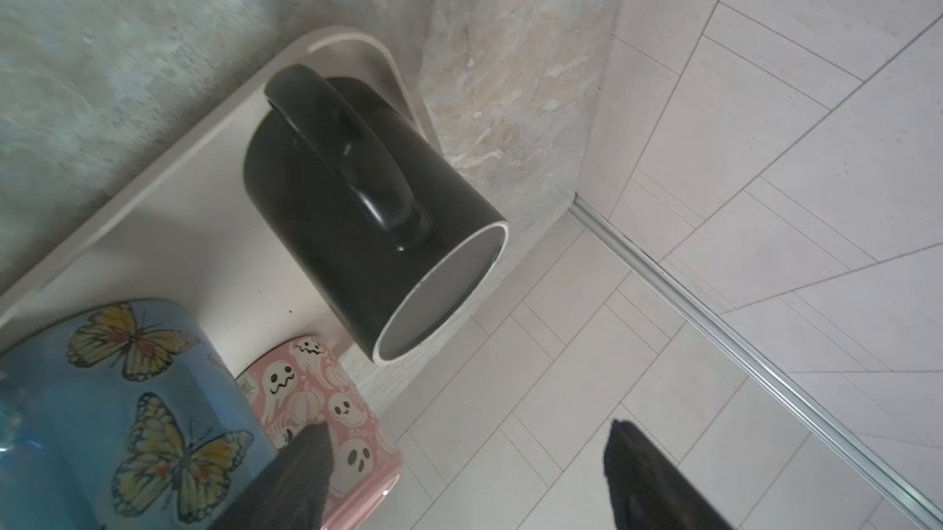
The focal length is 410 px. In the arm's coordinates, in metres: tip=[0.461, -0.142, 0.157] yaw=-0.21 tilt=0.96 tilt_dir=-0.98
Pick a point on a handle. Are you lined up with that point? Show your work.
Handle: at (310, 105)
Spot straight below the gripper: (160, 86)
Offset right in the picture ~ 0.027 m
Offset up in the picture ~ 0.011 m (measured in the arm's xy plane; from this camera angle, the point appears below the landing spot)
Picture right, in the arm's axes = (cos(yaw), sin(yaw)) = (cos(-0.21), sin(-0.21)) = (0.978, -0.208)
Picture up, in the arm's axes = (-sin(yaw), cos(yaw)) = (0.208, 0.978)
Move = offset right * picture right + offset up * picture up = 0.027 * (0.978, -0.208) + 0.011 * (0.208, 0.978) = (0.029, 0.005) m
Target = tip + move = (0.461, -0.142) + (0.029, 0.005) = (0.490, -0.137) m
Length of the move = sqrt(0.029**2 + 0.005**2) = 0.029 m
Lined up (within 0.02 m)? 0.029 >= 0.02, so no
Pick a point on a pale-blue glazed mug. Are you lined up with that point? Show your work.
Pale-blue glazed mug: at (108, 438)
Spot straight below the gripper: (160, 86)
Offset right in the picture ~ -0.086 m
Offset up in the picture ~ -0.060 m
Picture right, in the arm's axes = (cos(yaw), sin(yaw)) = (cos(-0.21), sin(-0.21)) = (0.978, -0.208)
Picture up, in the arm's axes = (-sin(yaw), cos(yaw)) = (0.208, 0.978)
Move = offset right * picture right + offset up * picture up = -0.086 * (0.978, -0.208) + (-0.060) * (0.208, 0.978) = (-0.097, -0.041) m
Target = tip + move = (0.461, -0.142) + (-0.097, -0.041) = (0.364, -0.183) m
Length of the move = sqrt((-0.097)**2 + (-0.041)**2) = 0.105 m
Lined up (within 0.02 m)? 0.105 >= 0.02, so no
